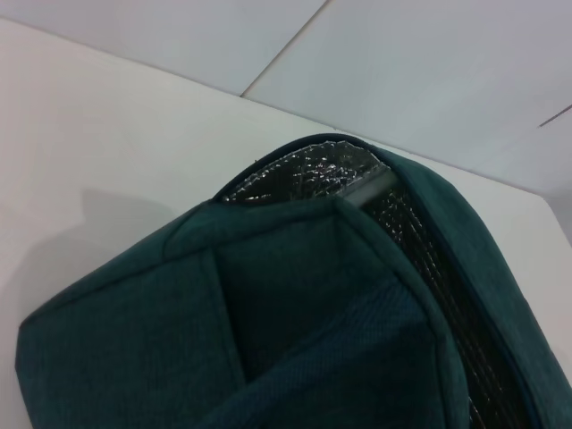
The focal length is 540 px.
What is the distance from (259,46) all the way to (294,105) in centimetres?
9.1

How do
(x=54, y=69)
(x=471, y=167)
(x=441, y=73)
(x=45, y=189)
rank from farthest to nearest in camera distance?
(x=471, y=167), (x=441, y=73), (x=54, y=69), (x=45, y=189)

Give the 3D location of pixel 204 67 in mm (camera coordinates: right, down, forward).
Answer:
(-62, -122, 445)

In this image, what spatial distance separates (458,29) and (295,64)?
0.144 metres

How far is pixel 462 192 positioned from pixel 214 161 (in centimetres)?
39.9

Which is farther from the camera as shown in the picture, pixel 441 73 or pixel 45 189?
pixel 441 73

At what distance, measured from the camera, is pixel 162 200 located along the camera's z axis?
373mm

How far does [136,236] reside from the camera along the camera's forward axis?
0.343 metres

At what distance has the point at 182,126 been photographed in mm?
423

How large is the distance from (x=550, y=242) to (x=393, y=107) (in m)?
0.411

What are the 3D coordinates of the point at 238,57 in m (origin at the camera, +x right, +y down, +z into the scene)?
(-0.034, -0.129, 0.442)

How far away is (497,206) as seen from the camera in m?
0.750

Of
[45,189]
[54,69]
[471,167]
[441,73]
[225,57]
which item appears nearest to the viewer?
[45,189]

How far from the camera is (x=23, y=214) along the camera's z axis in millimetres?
302

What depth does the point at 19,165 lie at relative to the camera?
0.315 meters

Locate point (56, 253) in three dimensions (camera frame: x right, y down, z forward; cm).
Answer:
(-12.4, 2.0, 30.3)

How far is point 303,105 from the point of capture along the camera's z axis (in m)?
0.521

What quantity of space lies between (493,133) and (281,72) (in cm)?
31.2

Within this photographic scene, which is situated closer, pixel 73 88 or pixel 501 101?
pixel 73 88

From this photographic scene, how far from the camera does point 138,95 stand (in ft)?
1.335

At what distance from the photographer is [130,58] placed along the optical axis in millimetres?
417

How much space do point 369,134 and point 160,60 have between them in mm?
256

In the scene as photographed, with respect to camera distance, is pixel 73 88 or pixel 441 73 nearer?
pixel 73 88
